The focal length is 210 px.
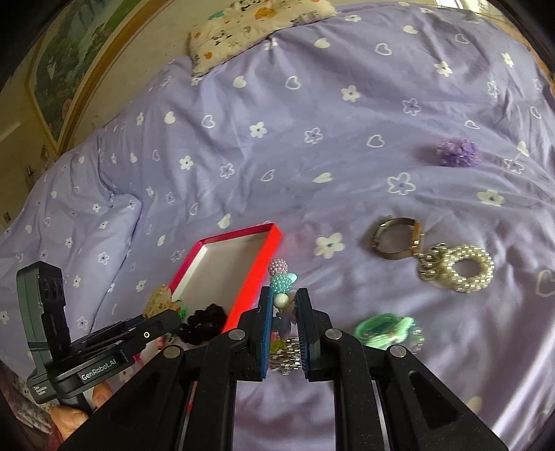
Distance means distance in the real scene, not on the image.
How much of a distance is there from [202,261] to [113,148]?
0.67 metres

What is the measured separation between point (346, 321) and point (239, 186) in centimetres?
41.7

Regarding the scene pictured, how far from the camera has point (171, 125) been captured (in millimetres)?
500

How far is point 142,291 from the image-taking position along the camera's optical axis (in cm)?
44.1

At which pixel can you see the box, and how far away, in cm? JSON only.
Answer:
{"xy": [253, 277], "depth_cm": 26.9}

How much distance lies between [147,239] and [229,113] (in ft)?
1.57

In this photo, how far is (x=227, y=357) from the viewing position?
0.06 m

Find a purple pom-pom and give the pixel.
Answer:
(457, 152)

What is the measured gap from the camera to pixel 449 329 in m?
0.13

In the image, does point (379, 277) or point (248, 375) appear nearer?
point (248, 375)

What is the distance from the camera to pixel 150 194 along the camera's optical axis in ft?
2.21

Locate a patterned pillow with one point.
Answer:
(256, 24)

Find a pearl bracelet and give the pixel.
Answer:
(457,267)

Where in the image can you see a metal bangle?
(397, 238)

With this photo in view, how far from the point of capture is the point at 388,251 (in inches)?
8.84

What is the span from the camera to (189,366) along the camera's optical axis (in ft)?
0.20

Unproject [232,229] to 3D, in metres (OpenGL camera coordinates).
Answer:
(-0.103, 0.019, -0.443)

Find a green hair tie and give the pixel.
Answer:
(383,328)

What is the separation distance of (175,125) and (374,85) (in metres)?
0.53

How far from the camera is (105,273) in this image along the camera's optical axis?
54.7cm

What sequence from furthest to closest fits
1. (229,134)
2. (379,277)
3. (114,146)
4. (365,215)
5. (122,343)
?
(114,146)
(229,134)
(365,215)
(379,277)
(122,343)

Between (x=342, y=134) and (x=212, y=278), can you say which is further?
(x=342, y=134)

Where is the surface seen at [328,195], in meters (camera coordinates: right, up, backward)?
(0.076, 0.070, -0.336)
